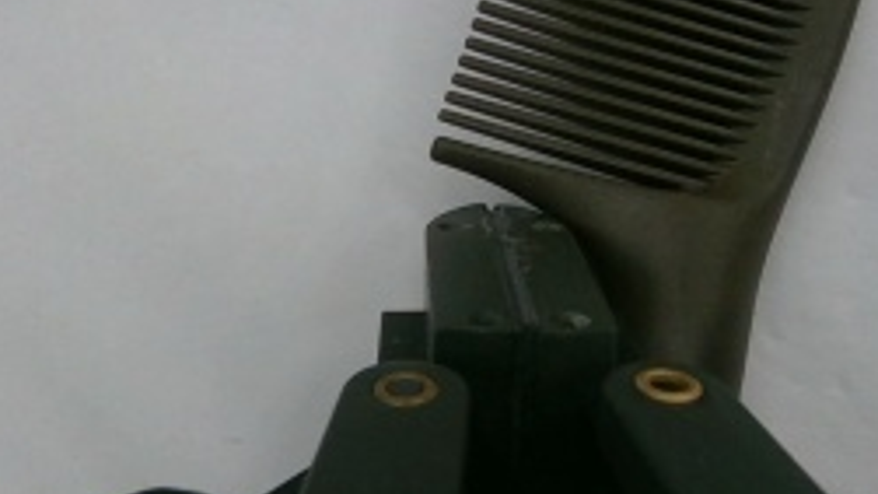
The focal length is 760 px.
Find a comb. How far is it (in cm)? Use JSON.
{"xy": [655, 47], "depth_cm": 10.0}
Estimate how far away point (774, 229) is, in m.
0.100
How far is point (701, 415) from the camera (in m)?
0.068
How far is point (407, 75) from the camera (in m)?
0.121
